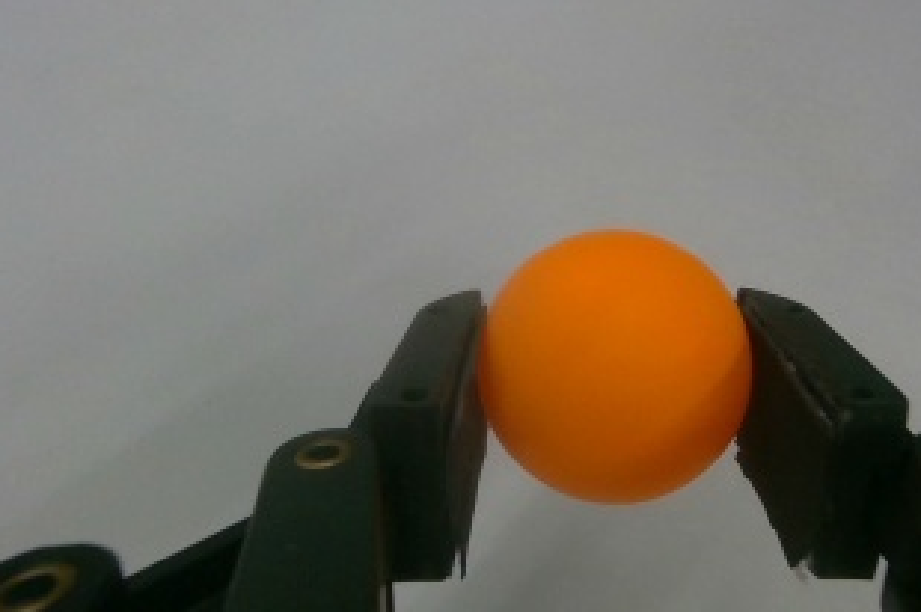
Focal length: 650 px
Ignore everything else; how wide is the orange ball near <613, 372>, in centimeters?
Roughly 3.4cm.
